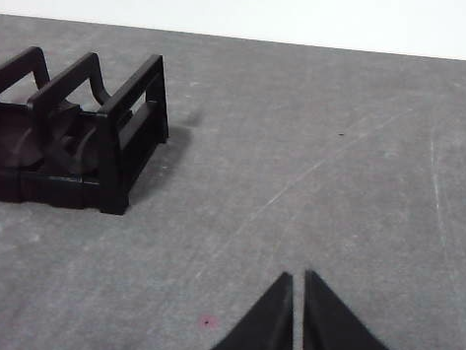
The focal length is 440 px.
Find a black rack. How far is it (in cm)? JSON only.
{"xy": [44, 151], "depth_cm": 30.3}
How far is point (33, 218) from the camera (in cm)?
30.5
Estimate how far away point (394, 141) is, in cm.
45.3
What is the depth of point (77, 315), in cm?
24.4
